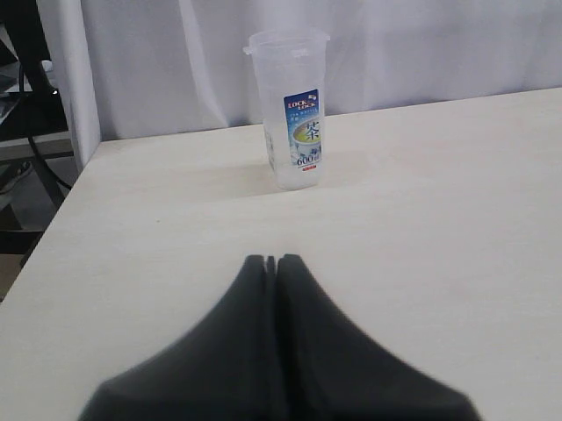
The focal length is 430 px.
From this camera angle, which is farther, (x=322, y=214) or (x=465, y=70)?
(x=465, y=70)

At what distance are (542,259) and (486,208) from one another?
0.267 feet

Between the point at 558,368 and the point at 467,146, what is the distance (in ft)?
1.07

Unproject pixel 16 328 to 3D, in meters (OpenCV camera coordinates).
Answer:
(-0.223, 0.117, 0.369)

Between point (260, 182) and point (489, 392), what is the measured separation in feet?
1.07

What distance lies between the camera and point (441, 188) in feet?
1.59

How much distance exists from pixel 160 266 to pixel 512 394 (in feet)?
1.00

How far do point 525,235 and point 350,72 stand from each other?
35.6 centimetres

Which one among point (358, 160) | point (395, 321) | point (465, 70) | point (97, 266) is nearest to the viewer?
point (395, 321)

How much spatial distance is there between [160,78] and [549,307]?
1.782 feet

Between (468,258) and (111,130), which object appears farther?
(111,130)

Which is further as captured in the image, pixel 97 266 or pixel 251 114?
pixel 251 114

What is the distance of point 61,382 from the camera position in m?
0.32

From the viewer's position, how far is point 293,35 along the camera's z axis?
0.48 meters

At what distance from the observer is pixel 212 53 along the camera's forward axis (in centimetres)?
61.8

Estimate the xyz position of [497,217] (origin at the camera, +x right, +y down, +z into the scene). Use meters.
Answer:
(0.216, 0.027, 0.431)

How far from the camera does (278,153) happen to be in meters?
0.49

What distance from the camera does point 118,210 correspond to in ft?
1.68

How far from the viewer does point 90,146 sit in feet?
2.10

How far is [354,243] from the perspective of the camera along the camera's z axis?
420 mm

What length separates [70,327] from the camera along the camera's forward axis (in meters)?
0.36

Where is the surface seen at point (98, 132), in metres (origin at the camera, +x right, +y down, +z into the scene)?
(-0.278, -0.089, 0.669)

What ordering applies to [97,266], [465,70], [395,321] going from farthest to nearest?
[465,70], [97,266], [395,321]
